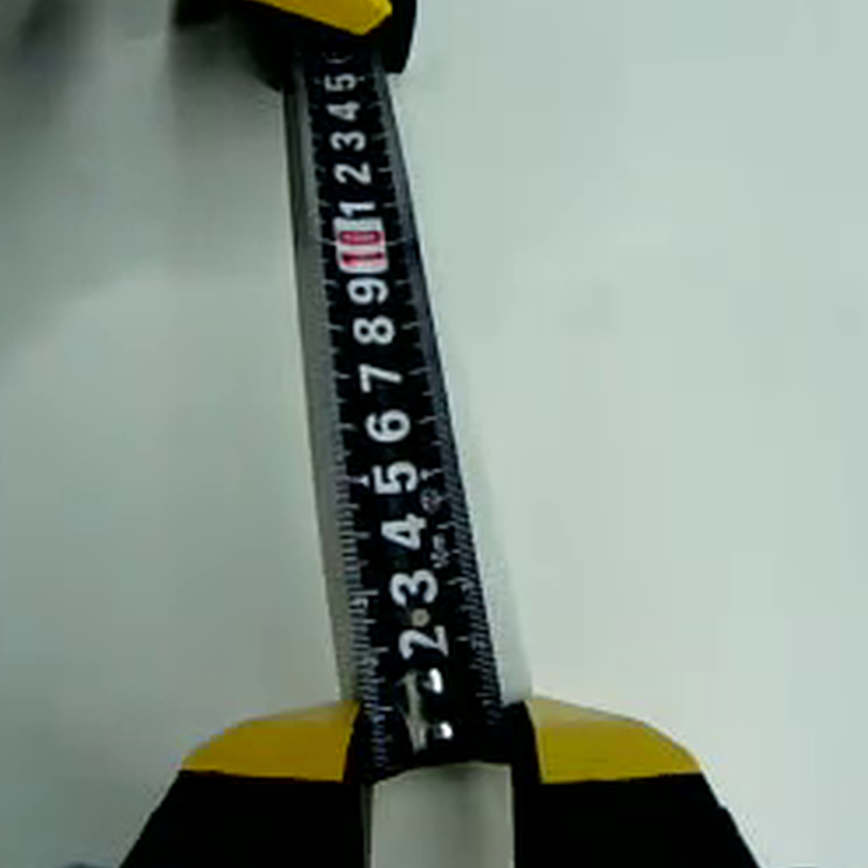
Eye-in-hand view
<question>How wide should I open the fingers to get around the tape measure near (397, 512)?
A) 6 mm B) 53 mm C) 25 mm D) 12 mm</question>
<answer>C</answer>
